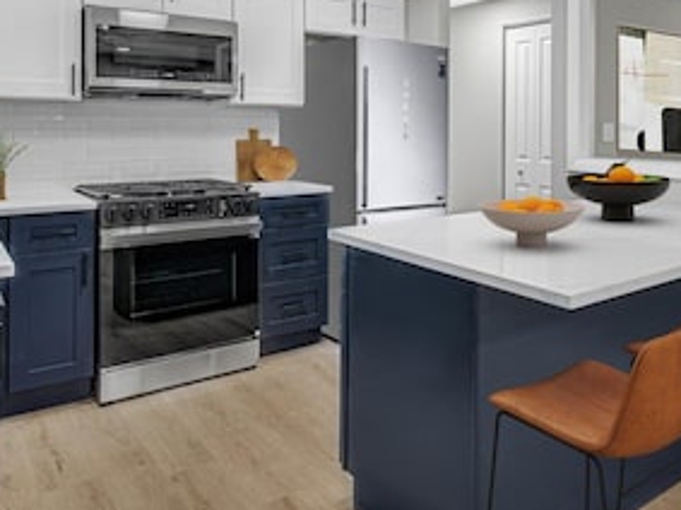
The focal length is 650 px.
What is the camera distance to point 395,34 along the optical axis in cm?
435

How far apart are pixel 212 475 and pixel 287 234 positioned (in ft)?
4.84

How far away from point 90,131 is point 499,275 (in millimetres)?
2919

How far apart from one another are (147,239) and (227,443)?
39.8 inches

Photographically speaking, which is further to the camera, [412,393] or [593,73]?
[593,73]

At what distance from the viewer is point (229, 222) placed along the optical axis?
3419mm

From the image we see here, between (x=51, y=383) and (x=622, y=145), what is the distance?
3015 mm

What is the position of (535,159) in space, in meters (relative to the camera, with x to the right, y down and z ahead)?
(1.63, -0.80, 5.22)

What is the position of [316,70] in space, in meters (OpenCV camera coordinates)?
(-0.14, -1.17, 3.99)

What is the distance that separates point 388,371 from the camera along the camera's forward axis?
2018 mm

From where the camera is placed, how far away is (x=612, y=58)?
128 inches

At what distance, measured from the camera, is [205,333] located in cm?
344

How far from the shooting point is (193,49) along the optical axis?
3550mm

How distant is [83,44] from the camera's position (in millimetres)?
3317

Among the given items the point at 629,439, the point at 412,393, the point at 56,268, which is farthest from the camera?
the point at 56,268

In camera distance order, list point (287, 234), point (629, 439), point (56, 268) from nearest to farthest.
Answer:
point (629, 439)
point (56, 268)
point (287, 234)

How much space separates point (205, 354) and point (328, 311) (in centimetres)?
78

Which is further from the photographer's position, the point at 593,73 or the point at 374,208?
the point at 374,208

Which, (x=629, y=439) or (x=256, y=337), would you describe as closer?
(x=629, y=439)

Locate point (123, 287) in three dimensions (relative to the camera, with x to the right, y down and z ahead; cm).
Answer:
(-99, 12, 319)

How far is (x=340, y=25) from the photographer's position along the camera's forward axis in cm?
411

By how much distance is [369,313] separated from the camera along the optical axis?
2.07 m

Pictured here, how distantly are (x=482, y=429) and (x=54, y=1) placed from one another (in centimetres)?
292
